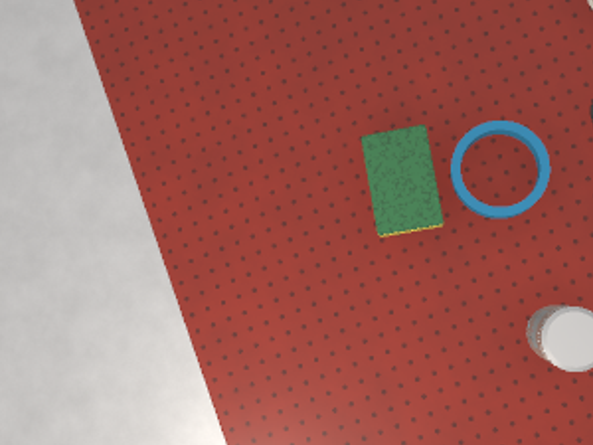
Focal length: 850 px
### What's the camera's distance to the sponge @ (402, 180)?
82.5 centimetres, roughly.

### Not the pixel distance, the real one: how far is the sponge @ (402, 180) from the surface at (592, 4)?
Around 26.0 centimetres.

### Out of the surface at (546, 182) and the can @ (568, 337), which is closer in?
The can @ (568, 337) is closer to the camera.

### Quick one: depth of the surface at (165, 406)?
That's 156.2 centimetres.

